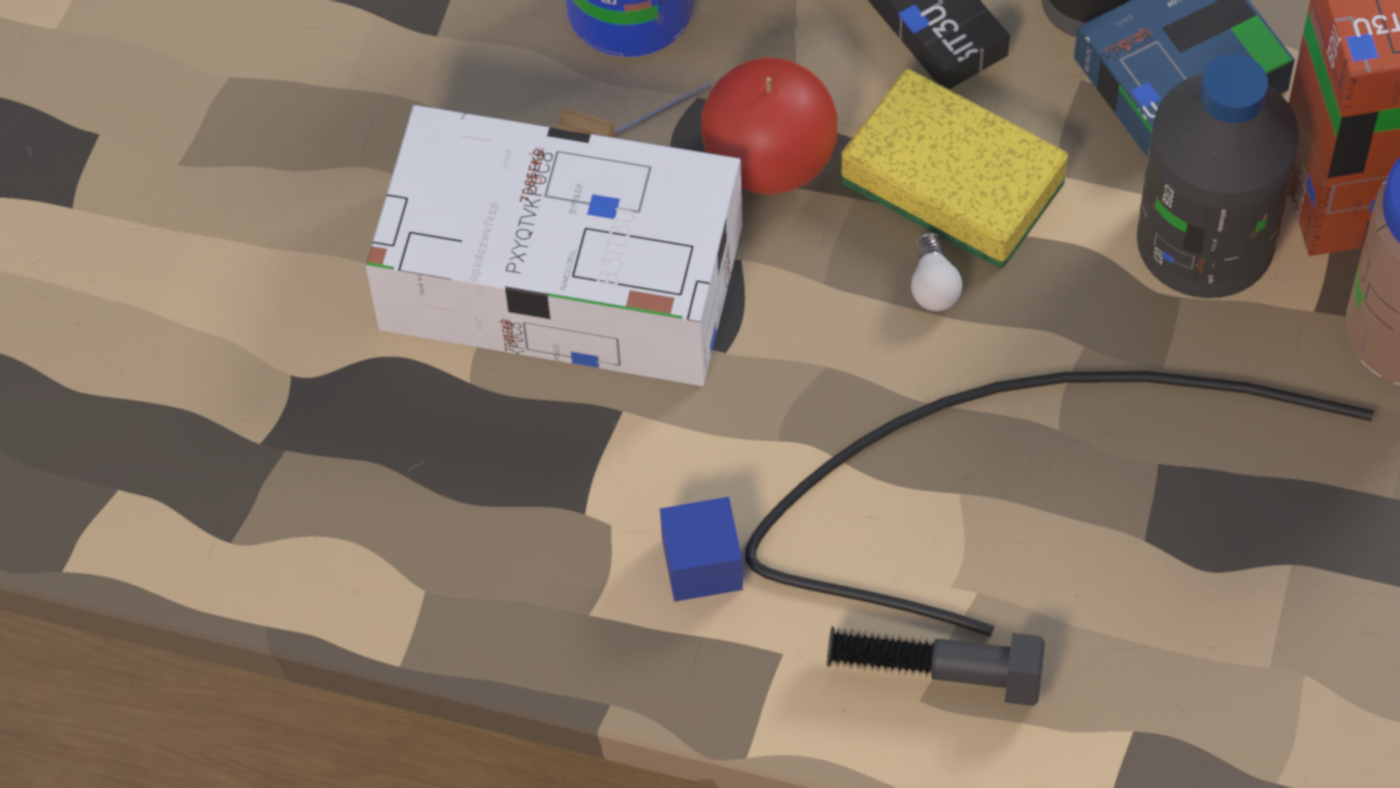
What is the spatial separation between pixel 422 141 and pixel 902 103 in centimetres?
24.3

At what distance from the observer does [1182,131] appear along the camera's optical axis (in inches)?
67.36

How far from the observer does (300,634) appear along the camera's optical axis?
1.719 metres

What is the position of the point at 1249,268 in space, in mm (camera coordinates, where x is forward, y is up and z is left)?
(1779, 61, -269)

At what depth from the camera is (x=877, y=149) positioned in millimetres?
1809

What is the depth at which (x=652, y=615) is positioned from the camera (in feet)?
5.640

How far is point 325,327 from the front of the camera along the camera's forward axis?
5.906 feet

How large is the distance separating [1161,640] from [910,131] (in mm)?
291

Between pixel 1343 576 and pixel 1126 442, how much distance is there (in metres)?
0.123

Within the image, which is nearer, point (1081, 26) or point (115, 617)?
point (115, 617)

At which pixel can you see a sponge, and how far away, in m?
(954, 168), 1.803 m

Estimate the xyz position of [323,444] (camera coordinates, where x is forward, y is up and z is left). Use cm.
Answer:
(176.8, -2.5, 18.3)

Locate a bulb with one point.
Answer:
[934, 276]

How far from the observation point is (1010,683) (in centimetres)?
167.0

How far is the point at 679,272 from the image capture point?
1.736m

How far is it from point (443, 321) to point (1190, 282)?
36.7cm

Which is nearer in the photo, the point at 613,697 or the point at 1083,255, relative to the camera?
the point at 613,697

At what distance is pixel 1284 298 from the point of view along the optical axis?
1794 millimetres

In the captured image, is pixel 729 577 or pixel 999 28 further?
pixel 999 28
